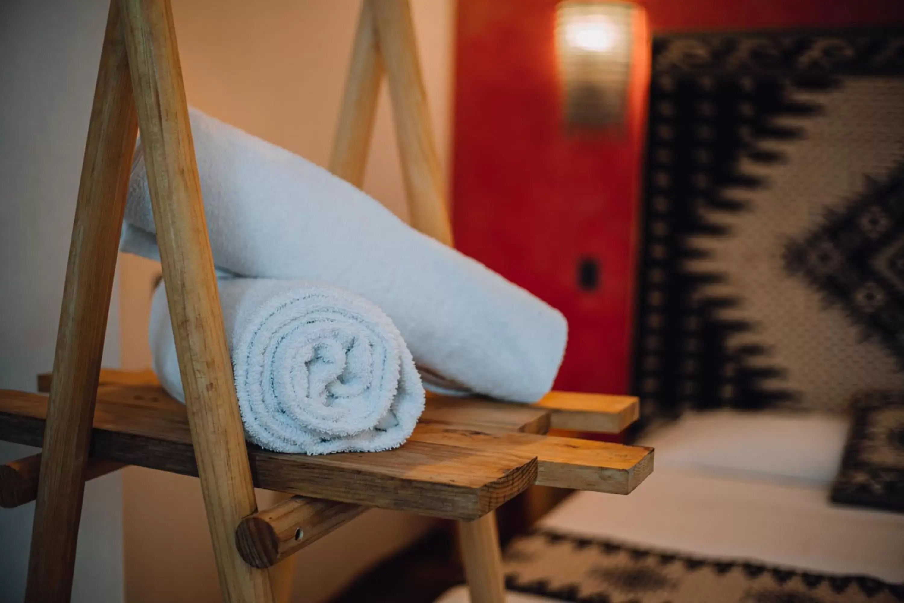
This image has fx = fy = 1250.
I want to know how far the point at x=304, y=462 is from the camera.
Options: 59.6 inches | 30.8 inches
30.8 inches
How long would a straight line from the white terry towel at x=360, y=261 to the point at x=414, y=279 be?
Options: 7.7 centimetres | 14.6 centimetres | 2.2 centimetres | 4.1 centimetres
4.1 centimetres
